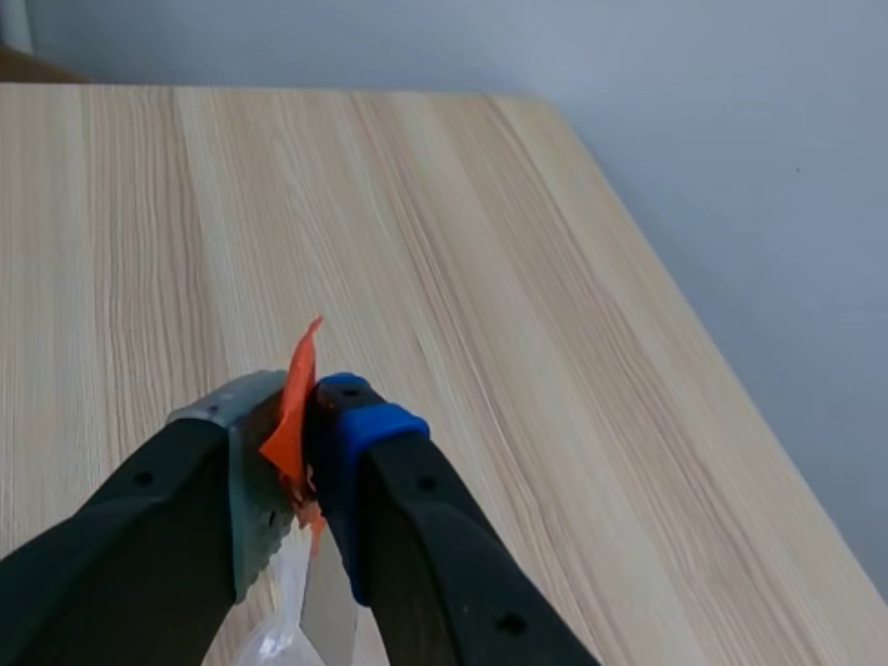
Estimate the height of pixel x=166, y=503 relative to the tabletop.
0.316 m
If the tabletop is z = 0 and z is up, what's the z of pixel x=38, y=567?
0.323 m
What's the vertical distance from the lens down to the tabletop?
0.396 m
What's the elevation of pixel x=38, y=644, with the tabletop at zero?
0.327 m
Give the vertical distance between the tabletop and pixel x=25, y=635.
0.328 m
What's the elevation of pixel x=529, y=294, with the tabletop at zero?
0.000 m
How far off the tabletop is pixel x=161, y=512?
0.316 m
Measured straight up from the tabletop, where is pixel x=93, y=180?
0.000 m
